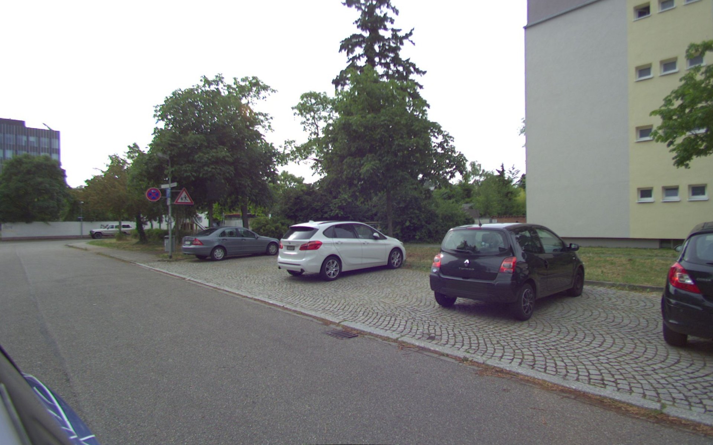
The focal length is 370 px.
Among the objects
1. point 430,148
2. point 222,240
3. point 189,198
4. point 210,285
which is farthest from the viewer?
point 189,198

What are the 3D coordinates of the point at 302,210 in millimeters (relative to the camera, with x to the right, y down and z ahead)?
(-3889, -854, 29371)

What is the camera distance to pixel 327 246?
31.8 feet

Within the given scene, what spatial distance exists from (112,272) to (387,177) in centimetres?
1041

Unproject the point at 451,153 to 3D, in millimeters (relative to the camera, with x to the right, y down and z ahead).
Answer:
(3891, -2544, 14367)

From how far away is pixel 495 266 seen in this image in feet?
18.6

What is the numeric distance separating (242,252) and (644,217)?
18274 mm

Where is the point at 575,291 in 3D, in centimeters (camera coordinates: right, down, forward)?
(435, 133, 717)

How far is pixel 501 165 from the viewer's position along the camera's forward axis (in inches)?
2260

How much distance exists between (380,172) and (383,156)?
0.83 metres

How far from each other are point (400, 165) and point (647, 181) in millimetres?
12035

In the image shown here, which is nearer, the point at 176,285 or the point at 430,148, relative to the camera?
the point at 176,285

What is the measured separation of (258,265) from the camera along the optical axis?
1407cm

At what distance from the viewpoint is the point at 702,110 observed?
29.0 feet

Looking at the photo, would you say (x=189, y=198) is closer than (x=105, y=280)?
No

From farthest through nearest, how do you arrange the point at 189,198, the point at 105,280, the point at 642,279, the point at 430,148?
the point at 189,198 > the point at 430,148 > the point at 105,280 > the point at 642,279

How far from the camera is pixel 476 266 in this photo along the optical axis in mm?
5907

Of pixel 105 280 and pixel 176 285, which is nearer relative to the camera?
pixel 176 285

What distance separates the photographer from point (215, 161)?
53.5 ft

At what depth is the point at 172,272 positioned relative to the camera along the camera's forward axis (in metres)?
12.7

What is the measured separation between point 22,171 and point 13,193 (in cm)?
273

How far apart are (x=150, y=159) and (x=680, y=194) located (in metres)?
24.0

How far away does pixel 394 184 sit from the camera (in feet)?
44.9
